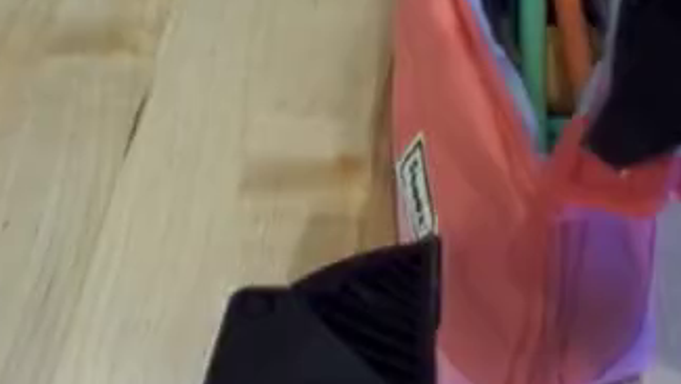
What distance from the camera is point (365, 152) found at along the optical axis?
0.296m

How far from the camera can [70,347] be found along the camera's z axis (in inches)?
10.49

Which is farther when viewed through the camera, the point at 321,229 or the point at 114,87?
the point at 114,87

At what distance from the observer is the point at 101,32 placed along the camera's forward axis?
337 mm

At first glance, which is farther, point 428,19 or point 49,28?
point 49,28

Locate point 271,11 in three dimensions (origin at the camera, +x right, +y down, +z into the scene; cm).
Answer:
(-2.9, -7.8, 33.7)

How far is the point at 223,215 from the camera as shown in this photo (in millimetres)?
287

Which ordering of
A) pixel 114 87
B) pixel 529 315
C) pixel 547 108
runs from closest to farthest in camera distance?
1. pixel 529 315
2. pixel 547 108
3. pixel 114 87

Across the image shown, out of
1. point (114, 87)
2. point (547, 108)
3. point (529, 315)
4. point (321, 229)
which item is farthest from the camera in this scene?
point (114, 87)

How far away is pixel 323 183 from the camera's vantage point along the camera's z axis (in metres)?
0.291

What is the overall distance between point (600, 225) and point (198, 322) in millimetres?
146

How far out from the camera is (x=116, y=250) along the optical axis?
0.930 feet

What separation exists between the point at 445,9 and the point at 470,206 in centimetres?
5.6

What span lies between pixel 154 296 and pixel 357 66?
12.2 centimetres

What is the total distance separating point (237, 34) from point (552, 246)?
0.645ft

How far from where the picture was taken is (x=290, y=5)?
338mm

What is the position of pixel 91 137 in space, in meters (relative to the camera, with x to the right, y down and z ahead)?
(-0.094, -0.021, 0.309)

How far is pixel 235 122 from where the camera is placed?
0.308 m

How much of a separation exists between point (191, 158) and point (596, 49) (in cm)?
15.6

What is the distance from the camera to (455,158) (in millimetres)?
205

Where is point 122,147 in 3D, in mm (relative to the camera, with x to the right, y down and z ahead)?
(-82, -17, 306)

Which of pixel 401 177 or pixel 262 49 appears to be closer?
pixel 401 177
